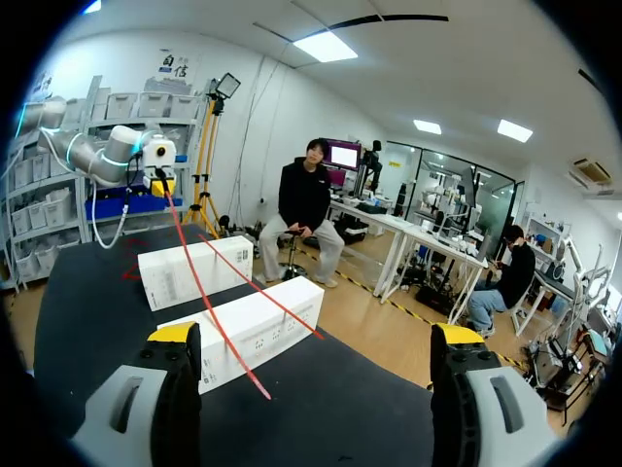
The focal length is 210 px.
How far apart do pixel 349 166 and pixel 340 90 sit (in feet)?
6.73

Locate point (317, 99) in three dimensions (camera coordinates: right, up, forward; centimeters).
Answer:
(1.7, 243.1, 301.2)

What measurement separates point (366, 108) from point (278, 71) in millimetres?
2307

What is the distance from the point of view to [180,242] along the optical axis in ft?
2.00

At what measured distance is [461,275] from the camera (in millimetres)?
2668

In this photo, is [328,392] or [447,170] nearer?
[328,392]

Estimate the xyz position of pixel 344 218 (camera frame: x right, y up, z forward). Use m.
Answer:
(0.458, 0.324, 3.314)

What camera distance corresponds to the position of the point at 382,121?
434.5cm

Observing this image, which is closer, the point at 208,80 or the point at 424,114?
the point at 208,80

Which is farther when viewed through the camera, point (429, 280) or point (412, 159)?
point (412, 159)

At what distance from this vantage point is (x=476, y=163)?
3.90 metres

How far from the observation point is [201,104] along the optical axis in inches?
54.79

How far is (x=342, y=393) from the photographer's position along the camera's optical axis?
26.3 centimetres

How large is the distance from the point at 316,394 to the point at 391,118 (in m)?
5.09

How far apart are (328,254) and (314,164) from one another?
78.3cm

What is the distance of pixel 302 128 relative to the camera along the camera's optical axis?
3.06 meters

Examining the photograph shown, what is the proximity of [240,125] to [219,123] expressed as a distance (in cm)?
31.8

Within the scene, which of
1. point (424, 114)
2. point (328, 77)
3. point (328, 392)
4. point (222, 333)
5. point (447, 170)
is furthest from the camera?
point (447, 170)

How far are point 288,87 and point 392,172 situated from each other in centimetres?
380.9

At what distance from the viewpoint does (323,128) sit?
338.4cm

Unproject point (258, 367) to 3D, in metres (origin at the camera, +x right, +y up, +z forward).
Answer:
(-0.098, -0.217, 0.286)

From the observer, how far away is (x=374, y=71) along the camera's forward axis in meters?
2.09

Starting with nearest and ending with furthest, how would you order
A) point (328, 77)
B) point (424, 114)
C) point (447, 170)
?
point (328, 77) → point (424, 114) → point (447, 170)
